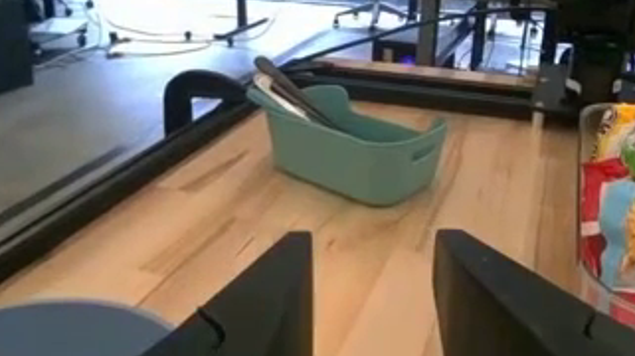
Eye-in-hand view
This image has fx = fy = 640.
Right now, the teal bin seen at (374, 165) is 39 cm from the gripper tips.
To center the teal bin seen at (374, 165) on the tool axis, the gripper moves 3 cm to the right and 13 cm down.
